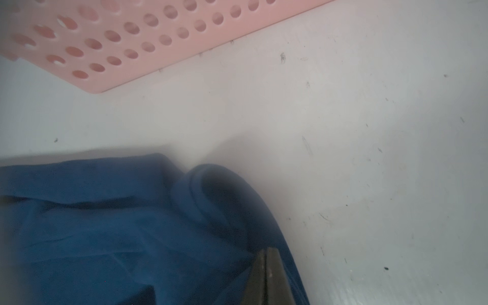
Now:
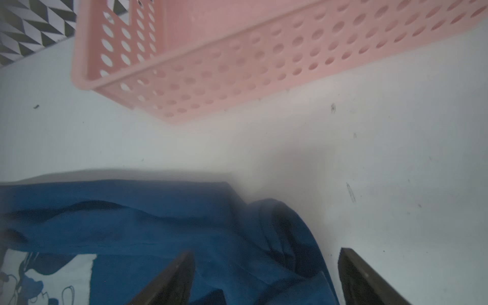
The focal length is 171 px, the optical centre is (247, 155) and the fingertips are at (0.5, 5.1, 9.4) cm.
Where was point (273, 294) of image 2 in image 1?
[220, 278]
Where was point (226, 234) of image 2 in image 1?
[157, 214]
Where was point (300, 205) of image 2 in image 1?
[255, 167]
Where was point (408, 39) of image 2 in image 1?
out of view
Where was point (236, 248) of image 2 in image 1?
[169, 226]
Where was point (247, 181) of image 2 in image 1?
[188, 150]
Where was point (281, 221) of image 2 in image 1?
[223, 188]
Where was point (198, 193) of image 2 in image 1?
[123, 169]
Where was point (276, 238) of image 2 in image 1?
[216, 210]
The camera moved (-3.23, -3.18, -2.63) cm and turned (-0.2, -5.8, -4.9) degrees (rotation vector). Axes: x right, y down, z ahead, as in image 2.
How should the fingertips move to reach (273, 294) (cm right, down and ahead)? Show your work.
Same point in image 1: (220, 278)
Lens distortion: small
Without the rotation = (220, 278) rotated by (0.2, 5.8, 4.9) degrees = (227, 273)
Shift in x = 227 - 273 = -46 px
Pixels from centre = 227 - 247 = -20 px
Depth = (focal length × move right - pixels from centre × move ahead) / shift = (171 × (-3.23) - (-20) × (-2.63)) / (-46) = (-552.33 - 52.6) / (-46) = -604.93 / (-46) = 13.2 cm
Right of the camera ≈ 2.0 cm
Down from the camera ≈ 10.0 cm
Offset = (right, down, depth) - fingertips = (2.0, 10.0, 13.2) - (0.5, 5.1, 9.4) = (1.5, 4.9, 3.8) cm
Is that point where the fingertips would close? no
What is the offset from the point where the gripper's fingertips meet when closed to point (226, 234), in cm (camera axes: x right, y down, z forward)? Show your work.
Same point in image 1: (157, 214)
Lens distortion: small
Without the rotation = (157, 214) rotated by (0.2, 5.8, 4.9) degrees = (174, 204)
Shift in x = 174 - 226 = -52 px
Pixels from centre = 174 - 247 = -73 px
Depth = (focal length × move right - pixels from centre × move ahead) / shift = (171 × (-3.23) - (-73) × (-2.63)) / (-52) = (-552.33 - 191.99) / (-52) = -744.32 / (-52) = 14.3 cm
Right of the camera ≈ -1.8 cm
Down from the camera ≈ 6.2 cm
Offset = (right, down, depth) - fingertips = (-1.8, 6.2, 14.3) - (0.5, 5.1, 9.4) = (-2.3, 1.1, 4.9) cm
Is that point where the fingertips would close? no
